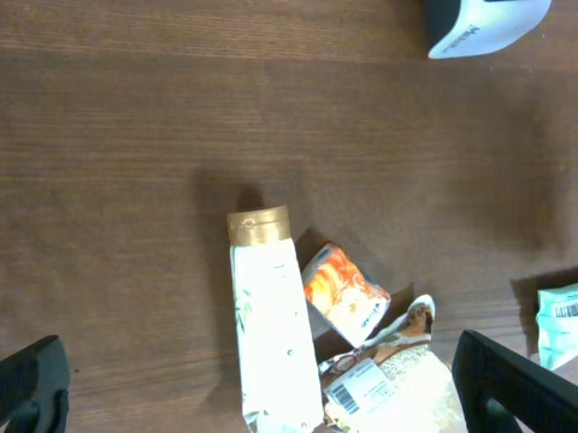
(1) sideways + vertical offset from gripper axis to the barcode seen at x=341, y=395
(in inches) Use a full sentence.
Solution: Aligning the claw with the barcode seen at x=341, y=395 in the gripper's frame takes 2.5 inches right and 7.9 inches down.
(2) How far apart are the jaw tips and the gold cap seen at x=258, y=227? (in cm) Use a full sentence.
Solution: The straight-line distance between the gripper tips and the gold cap seen at x=258, y=227 is 19.4 centimeters.
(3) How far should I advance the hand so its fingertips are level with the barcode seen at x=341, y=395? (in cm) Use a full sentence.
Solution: Along where the gripper points, the separation between its tips and the barcode seen at x=341, y=395 is 15.2 centimeters.
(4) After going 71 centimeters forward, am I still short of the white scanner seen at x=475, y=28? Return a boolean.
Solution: False
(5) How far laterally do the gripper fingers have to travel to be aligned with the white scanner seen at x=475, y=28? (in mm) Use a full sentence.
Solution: With respect to the gripper tips, the lateral displacement of the white scanner seen at x=475, y=28 is 174 millimeters right.
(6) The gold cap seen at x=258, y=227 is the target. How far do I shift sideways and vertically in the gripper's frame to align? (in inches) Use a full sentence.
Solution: In the tool frame, pointing the fingers straight at the gold cap seen at x=258, y=227 calls for a shift of 0.1 inches left and 2.4 inches down.
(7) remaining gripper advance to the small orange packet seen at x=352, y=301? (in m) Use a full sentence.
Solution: Looking down the gripper's axis, the fingertips are behind the small orange packet seen at x=352, y=301 by 0.190 meters.
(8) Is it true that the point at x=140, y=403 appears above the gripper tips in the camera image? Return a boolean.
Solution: False.
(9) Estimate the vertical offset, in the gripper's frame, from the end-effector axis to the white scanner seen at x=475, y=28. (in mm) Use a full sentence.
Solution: The gripper's vertical error to the white scanner seen at x=475, y=28, expressed in its own frame, is 72 millimeters up.
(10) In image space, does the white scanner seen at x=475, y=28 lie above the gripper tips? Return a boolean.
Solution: True.
